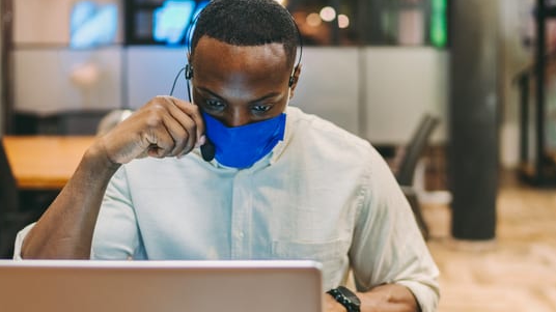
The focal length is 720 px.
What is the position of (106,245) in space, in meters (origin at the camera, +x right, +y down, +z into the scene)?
(-0.33, 0.17, 1.39)

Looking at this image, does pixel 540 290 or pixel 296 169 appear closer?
pixel 296 169

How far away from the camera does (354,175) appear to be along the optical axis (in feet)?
4.59

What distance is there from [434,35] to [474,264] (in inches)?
179

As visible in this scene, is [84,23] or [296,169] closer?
[296,169]

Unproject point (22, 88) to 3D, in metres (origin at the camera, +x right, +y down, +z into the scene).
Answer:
(-2.13, -0.56, 5.97)

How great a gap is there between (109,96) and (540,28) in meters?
5.03

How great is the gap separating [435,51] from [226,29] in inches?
192

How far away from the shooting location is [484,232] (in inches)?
211

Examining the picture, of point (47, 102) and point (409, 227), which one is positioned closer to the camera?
point (409, 227)

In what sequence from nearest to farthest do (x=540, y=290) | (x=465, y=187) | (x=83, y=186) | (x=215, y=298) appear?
1. (x=215, y=298)
2. (x=83, y=186)
3. (x=540, y=290)
4. (x=465, y=187)

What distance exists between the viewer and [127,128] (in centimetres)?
119

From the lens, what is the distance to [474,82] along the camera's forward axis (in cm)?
530

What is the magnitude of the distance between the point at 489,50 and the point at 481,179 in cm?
97

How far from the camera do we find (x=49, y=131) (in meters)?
6.03

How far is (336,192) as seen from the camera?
1.39m

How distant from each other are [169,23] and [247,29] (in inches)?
191

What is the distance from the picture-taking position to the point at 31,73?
596cm

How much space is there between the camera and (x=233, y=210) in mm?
1363

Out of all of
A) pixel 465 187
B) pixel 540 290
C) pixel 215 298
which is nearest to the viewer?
pixel 215 298

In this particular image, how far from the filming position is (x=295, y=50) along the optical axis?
4.20 ft

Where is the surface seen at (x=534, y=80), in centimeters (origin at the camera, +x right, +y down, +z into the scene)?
(369, -109, 1023)

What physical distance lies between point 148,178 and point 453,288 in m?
3.33
